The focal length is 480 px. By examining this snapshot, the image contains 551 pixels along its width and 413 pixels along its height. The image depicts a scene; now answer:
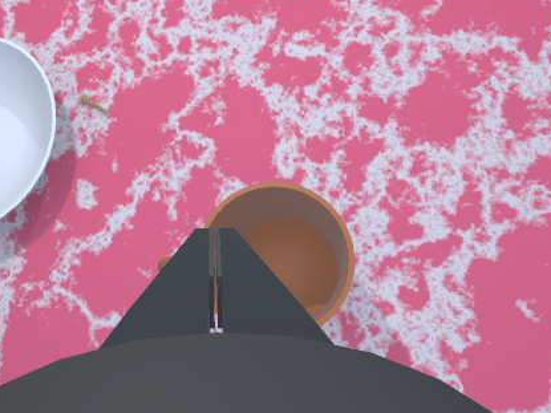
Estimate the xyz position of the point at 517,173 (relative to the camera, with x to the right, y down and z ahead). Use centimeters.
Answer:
(17.3, -2.5, 37.7)

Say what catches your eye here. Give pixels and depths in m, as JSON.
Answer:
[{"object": "mug", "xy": [291, 242], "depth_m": 0.374}, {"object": "bolt", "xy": [85, 98], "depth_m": 0.407}]

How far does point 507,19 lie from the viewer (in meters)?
0.398

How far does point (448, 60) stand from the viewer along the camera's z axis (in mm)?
396

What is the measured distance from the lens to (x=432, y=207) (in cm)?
37.6

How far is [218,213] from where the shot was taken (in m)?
0.272

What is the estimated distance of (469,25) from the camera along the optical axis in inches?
15.74

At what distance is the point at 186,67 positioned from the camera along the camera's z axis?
16.19 inches

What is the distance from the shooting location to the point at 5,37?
1.412ft

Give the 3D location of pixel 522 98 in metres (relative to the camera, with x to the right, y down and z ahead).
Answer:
(0.182, -0.081, 0.386)

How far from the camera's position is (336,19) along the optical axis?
40.9 cm
